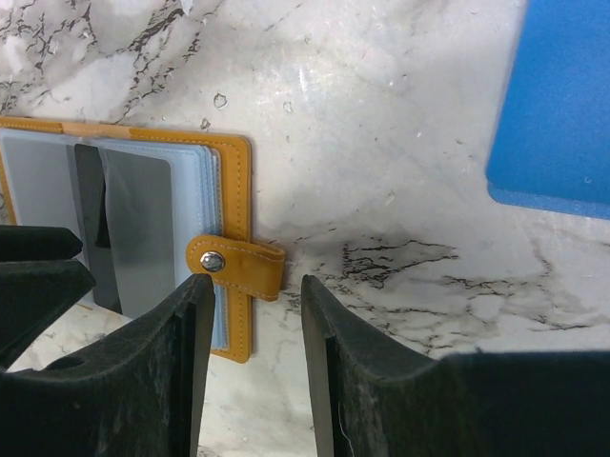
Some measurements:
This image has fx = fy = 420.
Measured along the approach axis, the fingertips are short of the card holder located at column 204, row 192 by 4 centimeters.
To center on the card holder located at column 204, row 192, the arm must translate left.
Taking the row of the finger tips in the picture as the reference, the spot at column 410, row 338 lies below it.
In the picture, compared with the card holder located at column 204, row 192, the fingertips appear lower.
